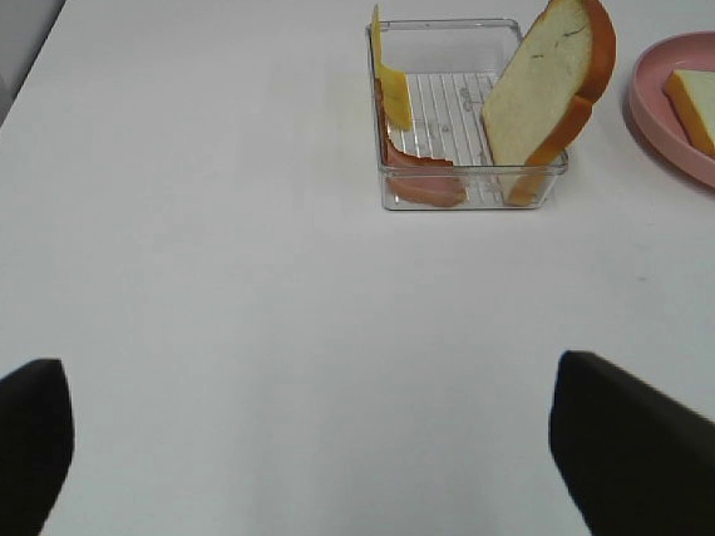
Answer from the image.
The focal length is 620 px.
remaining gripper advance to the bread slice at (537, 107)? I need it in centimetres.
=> About 34.5 cm, forward only.
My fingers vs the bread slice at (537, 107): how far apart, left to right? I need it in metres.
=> About 0.167 m right.
